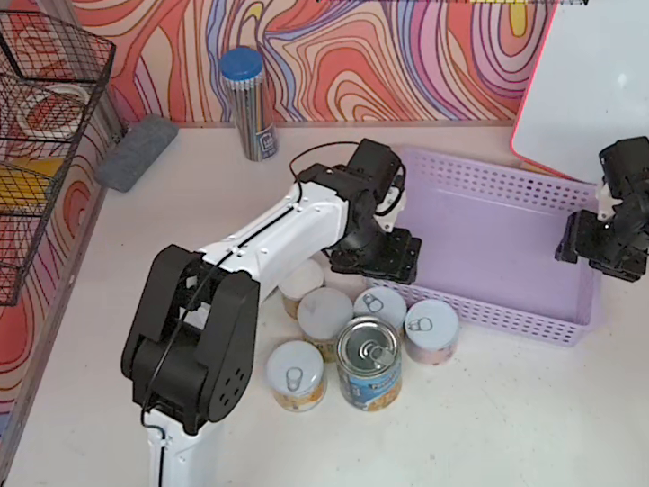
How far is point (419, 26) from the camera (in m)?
1.11
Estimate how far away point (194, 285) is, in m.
0.57
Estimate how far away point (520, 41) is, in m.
1.14
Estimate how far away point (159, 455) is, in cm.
57.4
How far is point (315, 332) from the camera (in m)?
0.88
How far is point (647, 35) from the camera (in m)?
0.94
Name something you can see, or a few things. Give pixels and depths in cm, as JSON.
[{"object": "clear tube blue cap", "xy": [241, 65], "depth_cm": 116.7}, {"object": "yellow item in left basket", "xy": [7, 183], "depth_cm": 72.6}, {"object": "grey eraser block", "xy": [132, 157], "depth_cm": 115.0}]
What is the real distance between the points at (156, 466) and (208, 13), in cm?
73.8
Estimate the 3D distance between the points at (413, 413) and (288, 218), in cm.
40.1
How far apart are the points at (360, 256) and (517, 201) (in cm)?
35.7
